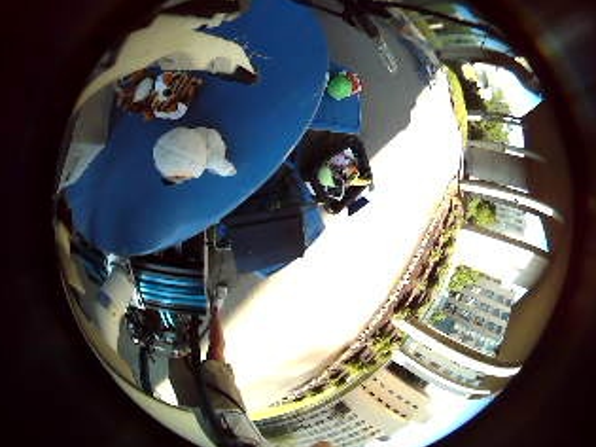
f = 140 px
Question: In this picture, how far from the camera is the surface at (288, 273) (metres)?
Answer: I'd say 1.25 m.

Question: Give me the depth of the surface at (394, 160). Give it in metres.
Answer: Roughly 1.60 m.

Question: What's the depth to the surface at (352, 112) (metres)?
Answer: Approximately 0.66 m.

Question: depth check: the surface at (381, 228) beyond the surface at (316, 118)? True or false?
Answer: true

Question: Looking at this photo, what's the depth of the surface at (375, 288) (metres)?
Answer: Its depth is about 2.33 m.

